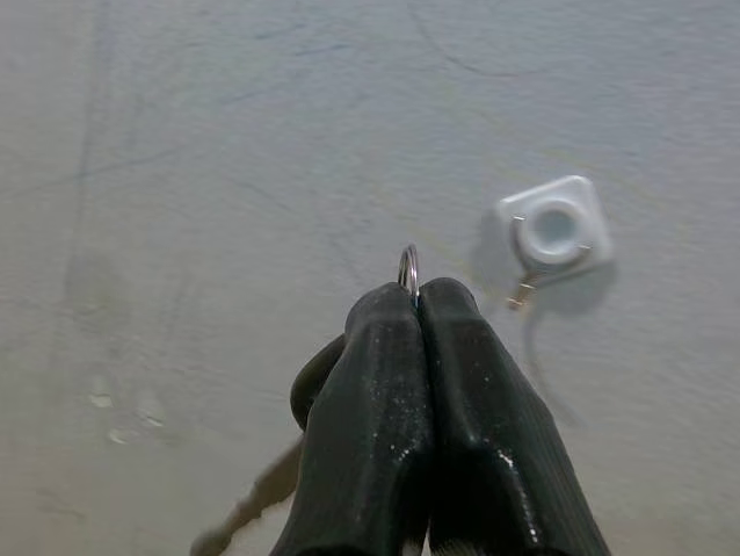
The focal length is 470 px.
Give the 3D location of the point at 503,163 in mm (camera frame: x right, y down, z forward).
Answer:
(62, -53, 216)

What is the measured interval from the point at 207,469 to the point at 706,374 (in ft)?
0.884

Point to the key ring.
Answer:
(407, 269)

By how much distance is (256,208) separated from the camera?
0.259 m

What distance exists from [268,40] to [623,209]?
0.642ft

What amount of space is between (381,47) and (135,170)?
164mm

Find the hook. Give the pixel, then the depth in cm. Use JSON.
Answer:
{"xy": [552, 231], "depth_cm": 21.0}

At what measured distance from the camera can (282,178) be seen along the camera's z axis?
0.827 ft

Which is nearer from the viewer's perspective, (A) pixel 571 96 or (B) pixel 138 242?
(A) pixel 571 96

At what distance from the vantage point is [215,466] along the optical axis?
284 millimetres

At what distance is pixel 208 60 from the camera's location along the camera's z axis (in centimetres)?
25.9

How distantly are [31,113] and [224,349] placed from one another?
0.671 feet

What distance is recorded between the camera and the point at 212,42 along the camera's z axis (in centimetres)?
25.7

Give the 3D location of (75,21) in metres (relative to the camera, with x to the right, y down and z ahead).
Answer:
(-0.181, -0.158, 0.285)

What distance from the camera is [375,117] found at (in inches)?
9.19

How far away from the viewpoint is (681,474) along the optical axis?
20.6cm

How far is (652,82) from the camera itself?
194mm

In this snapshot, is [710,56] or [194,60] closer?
[710,56]
